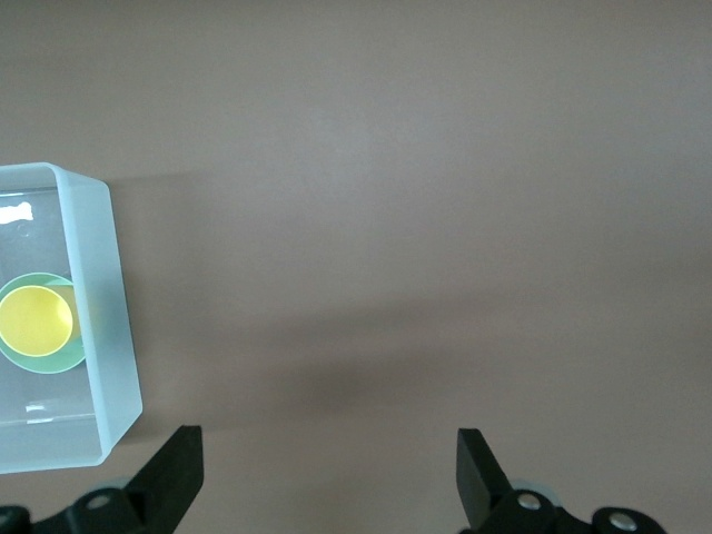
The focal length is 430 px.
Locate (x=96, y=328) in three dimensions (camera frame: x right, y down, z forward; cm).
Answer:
(-28.5, 6.2, 46.3)

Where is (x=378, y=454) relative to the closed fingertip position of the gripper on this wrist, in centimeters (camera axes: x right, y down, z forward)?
(3.6, 18.1, 40.9)

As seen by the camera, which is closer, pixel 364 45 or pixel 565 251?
pixel 364 45

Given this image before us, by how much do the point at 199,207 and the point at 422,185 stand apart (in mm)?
275

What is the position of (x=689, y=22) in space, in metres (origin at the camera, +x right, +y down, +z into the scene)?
(0.391, -0.296, 0.510)

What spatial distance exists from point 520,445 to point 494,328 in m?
0.166

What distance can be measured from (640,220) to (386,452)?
0.441 m

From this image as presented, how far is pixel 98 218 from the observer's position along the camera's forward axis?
1.615 feet

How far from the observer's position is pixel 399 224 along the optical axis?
535mm

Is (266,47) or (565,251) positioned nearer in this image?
(266,47)

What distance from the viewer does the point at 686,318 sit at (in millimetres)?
555

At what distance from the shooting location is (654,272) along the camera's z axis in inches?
21.52

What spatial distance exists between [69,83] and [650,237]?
737 mm

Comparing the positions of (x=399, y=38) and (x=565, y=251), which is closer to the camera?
(x=399, y=38)

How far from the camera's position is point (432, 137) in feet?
1.714

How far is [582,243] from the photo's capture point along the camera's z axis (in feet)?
1.775

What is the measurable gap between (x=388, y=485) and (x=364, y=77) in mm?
526

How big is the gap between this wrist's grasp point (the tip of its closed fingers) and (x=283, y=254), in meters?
0.392

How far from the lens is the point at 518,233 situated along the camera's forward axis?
53.8 cm

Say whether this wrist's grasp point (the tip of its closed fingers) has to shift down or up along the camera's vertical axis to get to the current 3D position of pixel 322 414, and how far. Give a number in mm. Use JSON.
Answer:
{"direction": "down", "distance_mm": 125}

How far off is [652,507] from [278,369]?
0.545 m

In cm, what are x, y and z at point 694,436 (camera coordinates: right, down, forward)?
(45.1, 22.2, 57.6)

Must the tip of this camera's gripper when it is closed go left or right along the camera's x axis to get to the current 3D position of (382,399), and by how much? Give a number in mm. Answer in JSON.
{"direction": "right", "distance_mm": 40}

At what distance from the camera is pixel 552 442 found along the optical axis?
574 mm

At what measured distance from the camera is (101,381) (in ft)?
1.527
